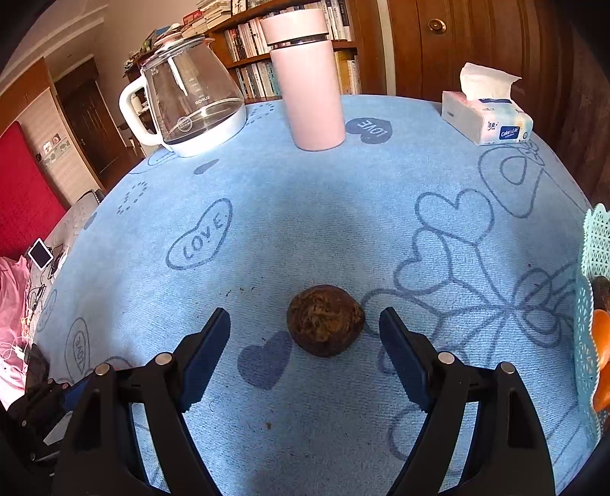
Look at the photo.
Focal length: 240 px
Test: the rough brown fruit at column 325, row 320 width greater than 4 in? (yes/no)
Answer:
no
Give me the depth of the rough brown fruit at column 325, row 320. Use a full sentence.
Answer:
The estimated depth of the rough brown fruit at column 325, row 320 from the camera is 112 mm.
